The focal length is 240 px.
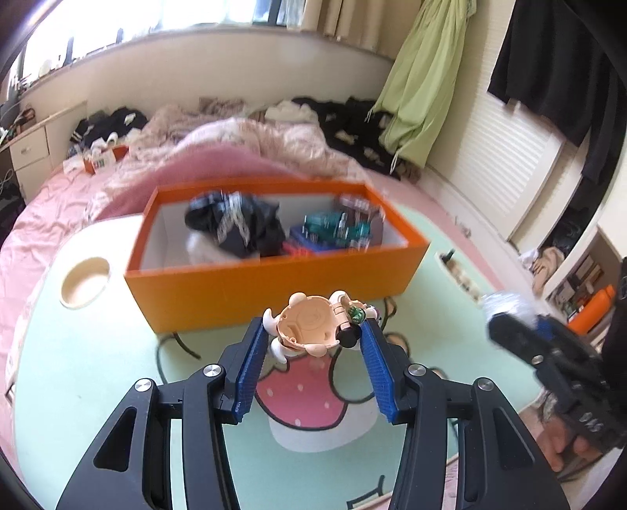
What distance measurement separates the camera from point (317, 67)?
97.4 cm

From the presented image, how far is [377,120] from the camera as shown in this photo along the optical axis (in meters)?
1.00

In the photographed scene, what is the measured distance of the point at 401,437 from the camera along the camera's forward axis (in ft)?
0.43

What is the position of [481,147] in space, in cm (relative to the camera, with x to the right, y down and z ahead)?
(65.3, -44.7, 68.3)

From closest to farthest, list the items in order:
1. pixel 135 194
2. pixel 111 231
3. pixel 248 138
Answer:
1. pixel 111 231
2. pixel 135 194
3. pixel 248 138

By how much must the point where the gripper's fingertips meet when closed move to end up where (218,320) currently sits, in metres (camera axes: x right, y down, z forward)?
(-0.070, 0.009, 0.039)

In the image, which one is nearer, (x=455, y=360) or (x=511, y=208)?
(x=455, y=360)

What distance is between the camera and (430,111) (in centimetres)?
73.8

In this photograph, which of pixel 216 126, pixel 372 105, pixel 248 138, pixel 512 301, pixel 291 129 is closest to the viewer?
pixel 512 301

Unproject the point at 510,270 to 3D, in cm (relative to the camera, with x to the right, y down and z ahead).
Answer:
(67.4, 2.5, 61.5)

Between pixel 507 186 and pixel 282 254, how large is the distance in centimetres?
85.1

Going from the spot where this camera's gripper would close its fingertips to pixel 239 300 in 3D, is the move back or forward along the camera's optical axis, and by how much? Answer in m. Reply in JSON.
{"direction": "forward", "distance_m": 0.030}

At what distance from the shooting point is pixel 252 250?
198 millimetres

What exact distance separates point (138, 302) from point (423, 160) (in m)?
1.06

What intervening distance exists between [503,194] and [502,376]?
0.75 metres

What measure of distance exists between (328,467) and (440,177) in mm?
1102

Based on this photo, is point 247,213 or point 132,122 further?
point 132,122

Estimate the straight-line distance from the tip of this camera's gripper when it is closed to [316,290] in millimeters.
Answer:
51

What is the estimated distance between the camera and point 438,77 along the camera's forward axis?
635mm

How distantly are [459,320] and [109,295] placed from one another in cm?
36.7

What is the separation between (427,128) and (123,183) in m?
1.10

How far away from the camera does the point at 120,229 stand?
0.25m

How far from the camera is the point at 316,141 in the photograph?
686 millimetres

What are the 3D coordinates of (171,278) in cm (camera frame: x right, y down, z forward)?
(-8.5, 0.9, 12.8)

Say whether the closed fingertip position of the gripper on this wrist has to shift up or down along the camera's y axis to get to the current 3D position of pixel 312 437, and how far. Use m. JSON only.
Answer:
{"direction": "down", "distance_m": 0.079}

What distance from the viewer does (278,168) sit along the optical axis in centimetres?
37.8
